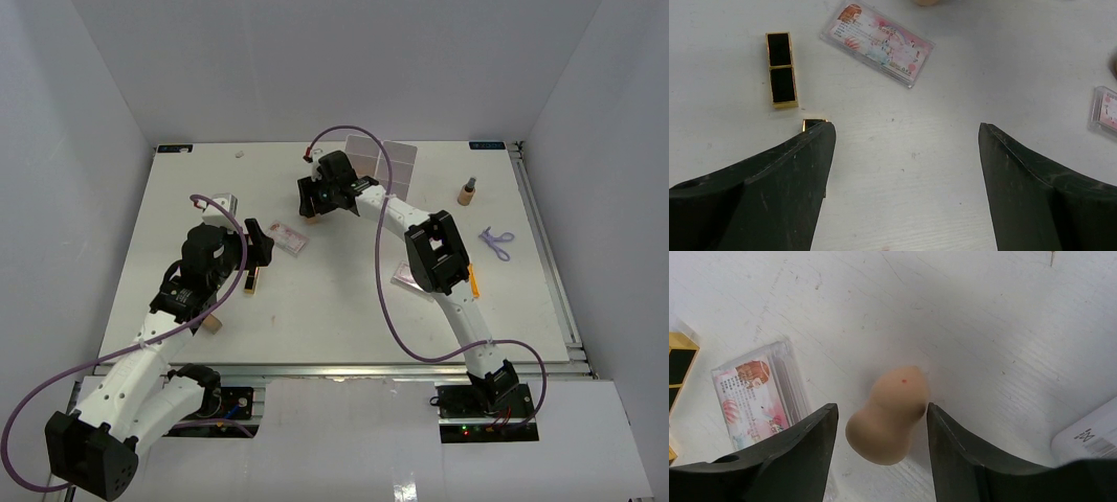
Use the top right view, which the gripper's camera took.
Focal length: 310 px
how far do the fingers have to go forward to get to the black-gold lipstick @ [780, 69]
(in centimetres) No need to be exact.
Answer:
Close to 13 cm.
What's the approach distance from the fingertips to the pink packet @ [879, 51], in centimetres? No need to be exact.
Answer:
The pink packet @ [879, 51]: 18 cm.
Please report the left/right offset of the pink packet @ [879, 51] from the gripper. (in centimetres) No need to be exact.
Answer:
4 cm to the left to line up with the pink packet @ [879, 51].
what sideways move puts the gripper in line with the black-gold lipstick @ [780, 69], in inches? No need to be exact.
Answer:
5 in to the left.
